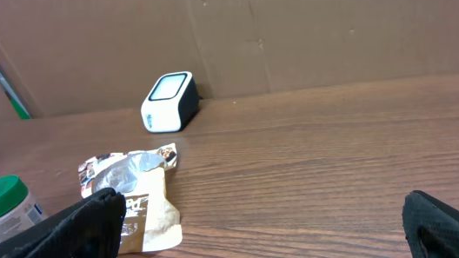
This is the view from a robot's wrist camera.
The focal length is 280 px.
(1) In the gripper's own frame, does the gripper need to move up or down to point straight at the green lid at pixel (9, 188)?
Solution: Down.
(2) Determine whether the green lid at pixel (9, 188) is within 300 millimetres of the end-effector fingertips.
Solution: No.
